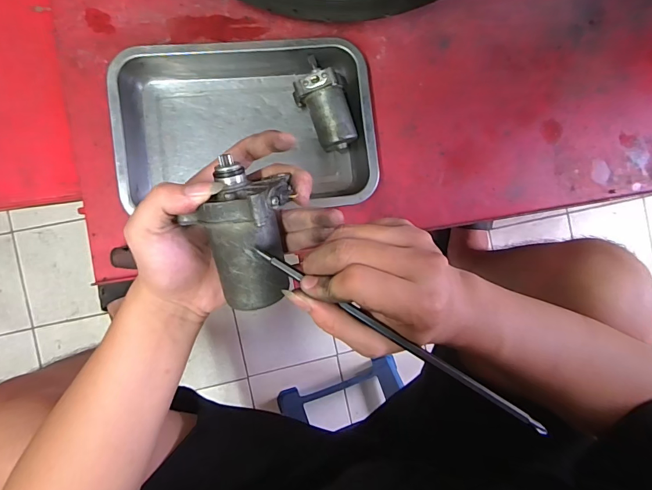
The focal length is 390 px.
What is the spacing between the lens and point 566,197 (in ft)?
1.831

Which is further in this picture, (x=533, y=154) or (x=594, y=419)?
(x=533, y=154)

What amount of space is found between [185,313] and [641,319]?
1.329ft

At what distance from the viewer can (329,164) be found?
0.530 m

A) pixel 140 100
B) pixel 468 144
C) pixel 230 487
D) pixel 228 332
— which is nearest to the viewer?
pixel 230 487

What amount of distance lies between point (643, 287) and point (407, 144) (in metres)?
0.308

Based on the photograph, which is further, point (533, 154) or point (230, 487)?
point (533, 154)

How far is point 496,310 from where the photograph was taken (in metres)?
0.286

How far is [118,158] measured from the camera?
0.452m

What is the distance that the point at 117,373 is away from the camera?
27.6 centimetres

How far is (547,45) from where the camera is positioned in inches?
21.72

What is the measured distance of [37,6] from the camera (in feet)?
1.601

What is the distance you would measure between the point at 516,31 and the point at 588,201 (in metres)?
0.260

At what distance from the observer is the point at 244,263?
0.262 metres

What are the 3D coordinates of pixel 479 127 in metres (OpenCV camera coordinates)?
(0.216, -0.165, 0.549)

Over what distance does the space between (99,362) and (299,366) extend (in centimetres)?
59.8

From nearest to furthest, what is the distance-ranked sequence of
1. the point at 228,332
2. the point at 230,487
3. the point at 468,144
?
1. the point at 230,487
2. the point at 468,144
3. the point at 228,332

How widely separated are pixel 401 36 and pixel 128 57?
1.144ft

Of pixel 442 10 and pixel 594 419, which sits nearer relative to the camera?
pixel 594 419

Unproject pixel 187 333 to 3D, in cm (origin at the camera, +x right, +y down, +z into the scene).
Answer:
(-10.6, 6.8, 30.0)

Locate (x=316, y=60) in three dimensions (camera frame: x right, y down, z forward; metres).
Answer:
(-0.012, -0.235, 0.499)

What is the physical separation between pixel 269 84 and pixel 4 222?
0.644 m

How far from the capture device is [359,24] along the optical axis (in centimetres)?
53.6
